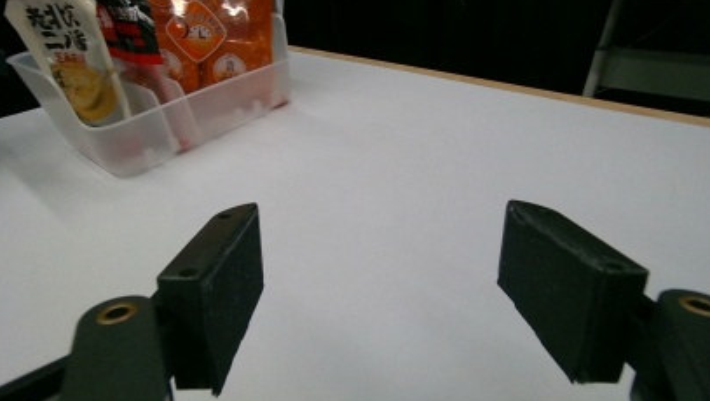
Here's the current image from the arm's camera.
In this image, the depth of the surface at (600, 60) is roughly 145 centimetres.
Along the camera's viewing axis, the bin at (156, 122) is 33 centimetres out.
Checking the surface at (173, 229) against the surface at (496, 23), the farther from the camera turns out to be the surface at (496, 23).
The surface at (51, 192) lies at roughly 32 centimetres from the camera.
The surface at (197, 121) appears at a camera distance of 36 centimetres.
The z-distance from the camera to the surface at (227, 278) is 8 centimetres.
The distance between the camera and the surface at (168, 299) comes out to 7 centimetres.
Measured in 3D, the distance from the bin at (156, 122) to the surface at (173, 229) is 11 centimetres.
